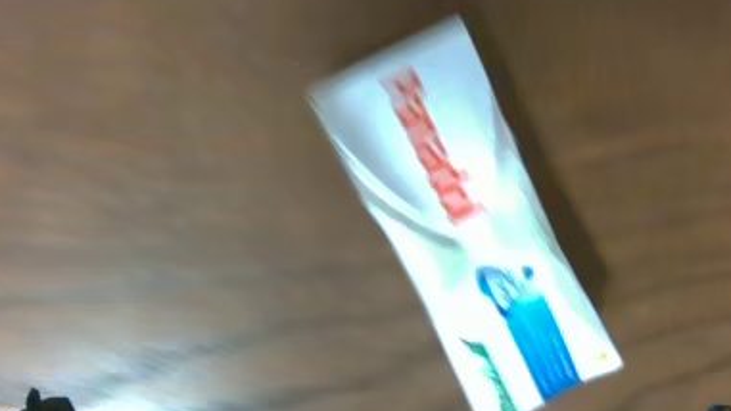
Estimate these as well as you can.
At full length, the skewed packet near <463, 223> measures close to 0.119 m.
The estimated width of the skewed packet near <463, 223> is 0.046 m.
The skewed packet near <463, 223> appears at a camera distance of 0.187 m.
